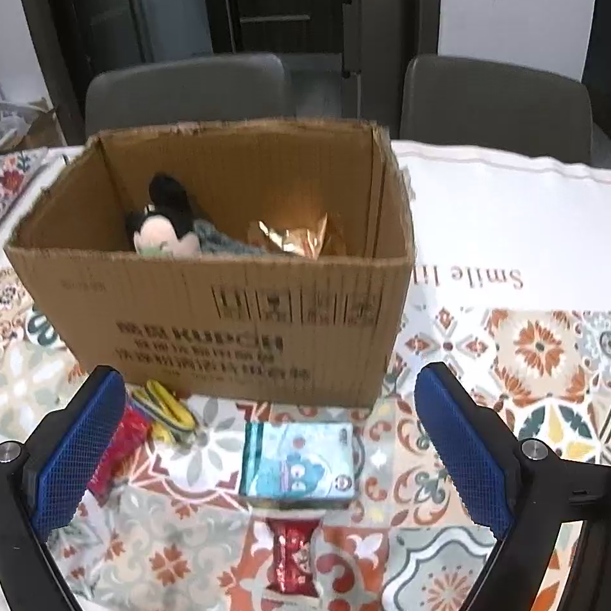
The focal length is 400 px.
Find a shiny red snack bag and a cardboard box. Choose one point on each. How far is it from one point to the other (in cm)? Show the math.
Shiny red snack bag: at (135, 426), depth ≈ 24.5 cm
Cardboard box: at (292, 330), depth ≈ 20.2 cm
Gap across the image ≈ 13.0 cm
Depth gap = 24.5 - 20.2 = 4.3 cm
Total distance = √(gap across the image² + depth gap²) = √(13.0² + 4.3²) = 13.7 cm
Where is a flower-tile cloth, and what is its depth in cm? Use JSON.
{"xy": [402, 544], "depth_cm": 19.4}
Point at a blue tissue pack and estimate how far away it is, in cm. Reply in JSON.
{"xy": [299, 460], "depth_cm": 22.2}
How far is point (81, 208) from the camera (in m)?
0.28
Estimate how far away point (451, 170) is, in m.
0.48
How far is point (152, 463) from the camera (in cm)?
25.1
